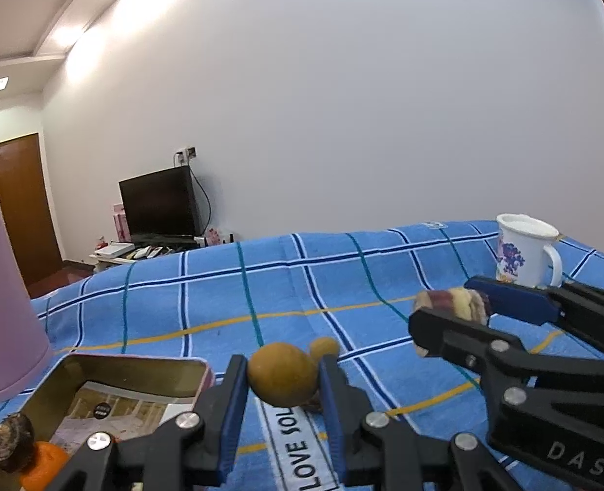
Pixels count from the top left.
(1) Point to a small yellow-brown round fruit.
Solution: (281, 379)
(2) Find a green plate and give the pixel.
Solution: No green plate in view
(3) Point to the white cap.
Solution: Not in view
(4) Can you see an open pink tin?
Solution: Yep
